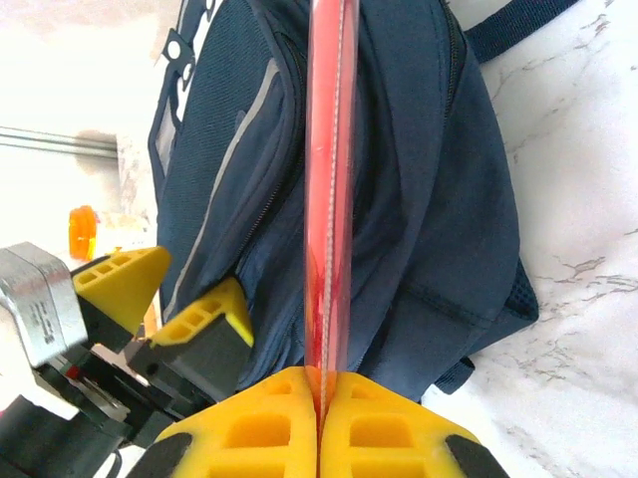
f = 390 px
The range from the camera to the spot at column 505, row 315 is 209 millimeters.
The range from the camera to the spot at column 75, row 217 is 629 millimeters.
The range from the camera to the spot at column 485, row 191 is 197 millimeters.
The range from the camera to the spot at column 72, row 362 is 194 millimeters.
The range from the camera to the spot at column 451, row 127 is 196 millimeters.
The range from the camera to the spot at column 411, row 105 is 172 millimeters.
